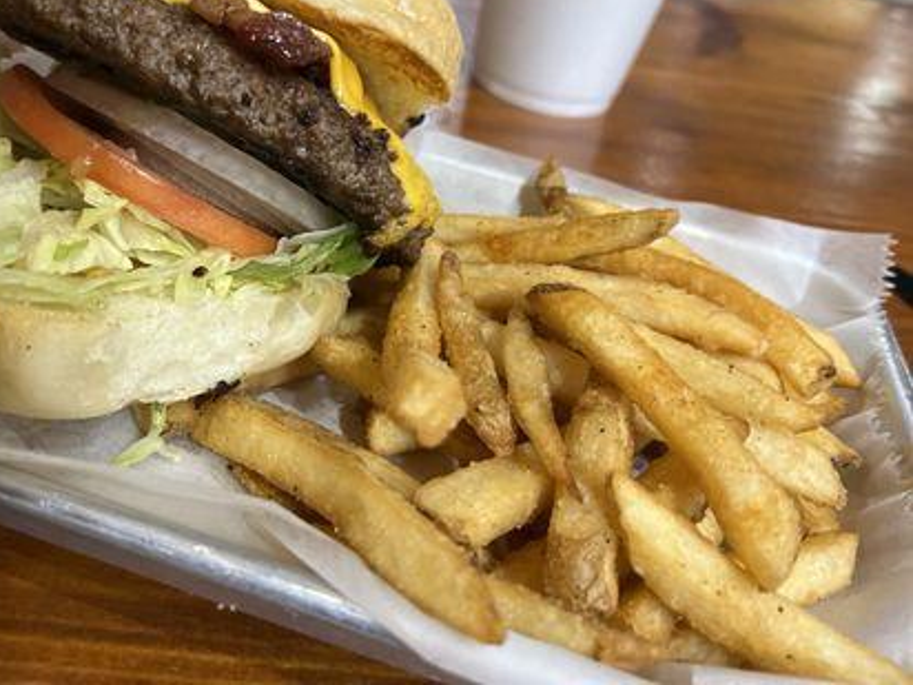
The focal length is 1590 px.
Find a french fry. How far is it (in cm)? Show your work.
Position in the image: (353, 508)
Opposite edges: (218, 400), (501, 626)
Span in pixels = sqrt((501 - 218)^2 + (626 - 400)^2) = 362 px
True span: about 7.0 cm
Depth = focal length * true span / span in pixels = 1590 * 7.0 / 362 = 30.7 cm
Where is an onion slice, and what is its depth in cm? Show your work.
Position in the image: (193, 156)
Opposite edges: (52, 74), (337, 225)
Span in pixels = sqrt((337 - 52)^2 + (225 - 74)^2) = 323 px
True span: about 7.0 cm
Depth = focal length * true span / span in pixels = 1590 * 7.0 / 323 = 34.5 cm
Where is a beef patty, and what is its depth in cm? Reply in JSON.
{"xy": [185, 72], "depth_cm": 33.1}
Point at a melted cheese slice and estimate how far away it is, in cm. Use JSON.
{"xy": [342, 80], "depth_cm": 34.0}
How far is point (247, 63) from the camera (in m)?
0.333
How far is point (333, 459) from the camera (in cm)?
31.2
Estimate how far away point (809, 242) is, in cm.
43.4
